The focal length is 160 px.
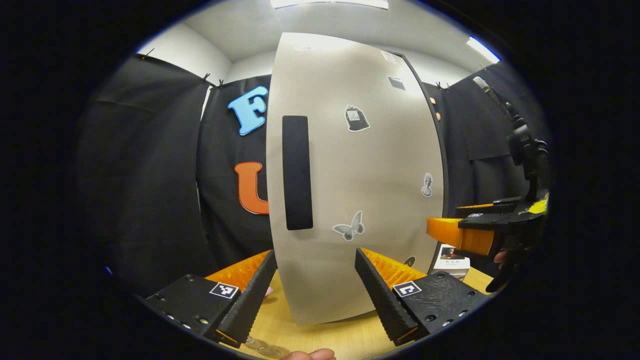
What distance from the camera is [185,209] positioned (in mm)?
599

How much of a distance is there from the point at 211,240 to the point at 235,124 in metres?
0.766

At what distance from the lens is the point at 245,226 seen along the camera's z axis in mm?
712

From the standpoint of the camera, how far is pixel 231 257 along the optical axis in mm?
715

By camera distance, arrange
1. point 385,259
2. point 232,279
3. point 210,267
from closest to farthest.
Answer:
point 232,279, point 385,259, point 210,267

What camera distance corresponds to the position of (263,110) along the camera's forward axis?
2.493 feet

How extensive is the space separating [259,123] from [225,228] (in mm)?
661

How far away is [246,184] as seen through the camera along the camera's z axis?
72.3cm

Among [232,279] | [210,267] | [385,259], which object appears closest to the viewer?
[232,279]

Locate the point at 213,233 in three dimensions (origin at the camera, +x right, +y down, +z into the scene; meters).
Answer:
(-0.591, 0.333, 0.719)

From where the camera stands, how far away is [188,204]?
621mm

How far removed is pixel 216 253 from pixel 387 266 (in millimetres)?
985

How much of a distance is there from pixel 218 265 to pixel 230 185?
0.589 meters

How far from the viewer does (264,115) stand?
762mm

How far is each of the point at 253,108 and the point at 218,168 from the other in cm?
42.4

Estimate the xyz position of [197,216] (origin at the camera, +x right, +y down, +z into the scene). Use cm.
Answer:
(-65.3, 21.1, 66.6)

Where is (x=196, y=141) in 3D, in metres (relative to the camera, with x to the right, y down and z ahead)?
(-0.684, -0.258, 0.676)

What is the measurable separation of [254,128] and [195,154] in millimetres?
380

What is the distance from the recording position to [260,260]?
0.125m

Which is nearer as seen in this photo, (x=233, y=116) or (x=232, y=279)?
(x=232, y=279)

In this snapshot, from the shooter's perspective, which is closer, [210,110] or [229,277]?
[229,277]

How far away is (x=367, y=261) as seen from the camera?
122 mm
